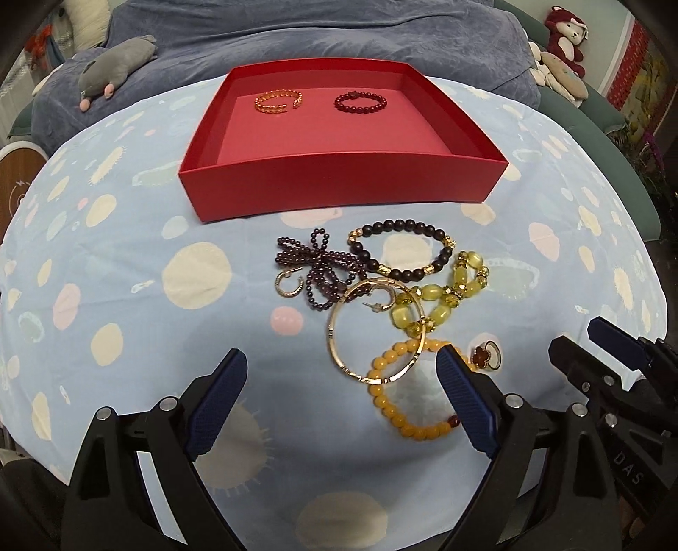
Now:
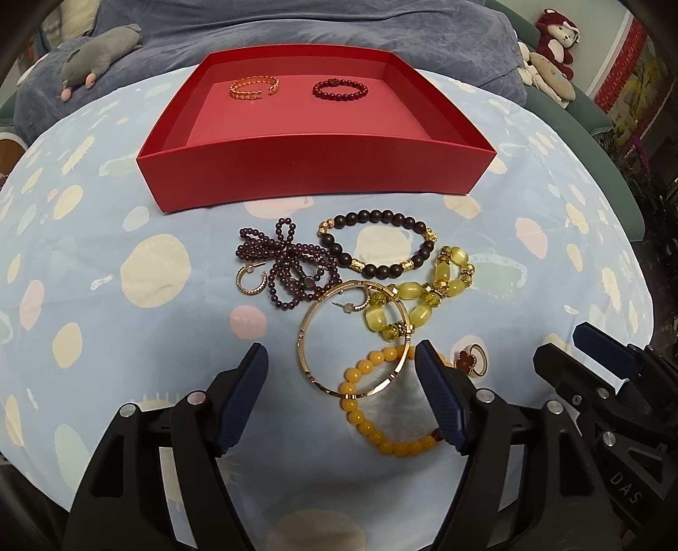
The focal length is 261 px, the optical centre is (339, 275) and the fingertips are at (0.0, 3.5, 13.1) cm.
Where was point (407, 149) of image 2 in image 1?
[427, 163]
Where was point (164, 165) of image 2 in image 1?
[204, 180]
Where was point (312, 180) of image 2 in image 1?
[341, 193]
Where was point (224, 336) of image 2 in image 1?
[263, 333]
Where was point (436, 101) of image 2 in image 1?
[452, 113]
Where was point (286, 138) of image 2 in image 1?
[316, 157]
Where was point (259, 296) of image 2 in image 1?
[297, 298]
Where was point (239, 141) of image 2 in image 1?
[274, 159]
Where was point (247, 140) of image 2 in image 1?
[281, 159]
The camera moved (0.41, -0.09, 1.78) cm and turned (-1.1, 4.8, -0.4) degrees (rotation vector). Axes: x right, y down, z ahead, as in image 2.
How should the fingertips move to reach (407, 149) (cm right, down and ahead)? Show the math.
Match in image 1: (427, 163)
Lens distortion: too large to triangulate
Estimated depth ≈ 14.4 cm
Right of the camera ≈ 4.2 cm
Down from the camera ≈ -7.8 cm
From the fingertips = (right, down, depth) - fingertips = (4.2, -7.8, 14.4) - (0.0, 3.5, 13.1) = (4.2, -11.3, 1.3) cm
Between the fingers? no
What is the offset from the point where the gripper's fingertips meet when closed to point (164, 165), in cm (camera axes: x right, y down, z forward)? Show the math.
Match in image 1: (204, 180)
Lens distortion: too large to triangulate
Estimated depth ≈ 11.4 cm
Right of the camera ≈ -9.9 cm
Down from the camera ≈ -6.2 cm
From the fingertips = (right, down, depth) - fingertips = (-9.9, -6.2, 11.4) - (0.0, 3.5, 13.1) = (-9.9, -9.7, -1.7) cm
Between the fingers? no
